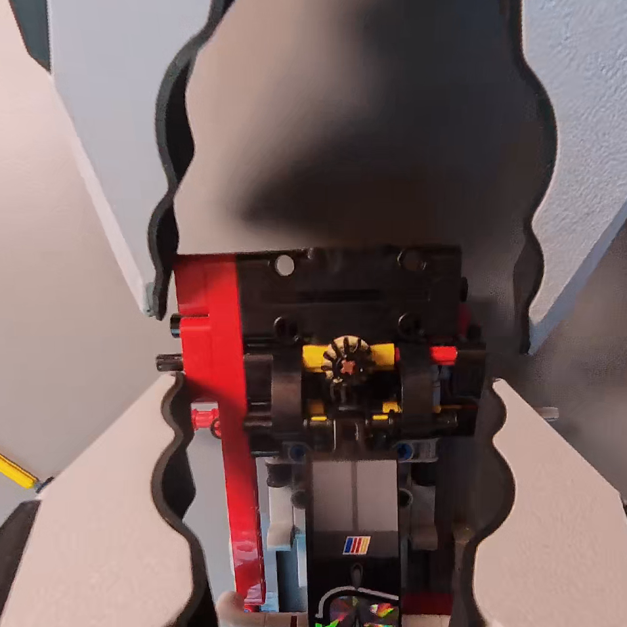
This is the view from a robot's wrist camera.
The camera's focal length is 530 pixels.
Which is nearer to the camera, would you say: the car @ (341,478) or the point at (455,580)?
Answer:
the car @ (341,478)
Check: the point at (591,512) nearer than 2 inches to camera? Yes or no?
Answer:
no
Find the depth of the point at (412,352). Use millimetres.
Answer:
136 millimetres
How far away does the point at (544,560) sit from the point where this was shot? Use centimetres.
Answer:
7.1 centimetres
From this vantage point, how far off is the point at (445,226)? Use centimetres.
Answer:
18.2 centimetres
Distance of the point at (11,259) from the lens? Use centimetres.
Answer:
19.3 centimetres
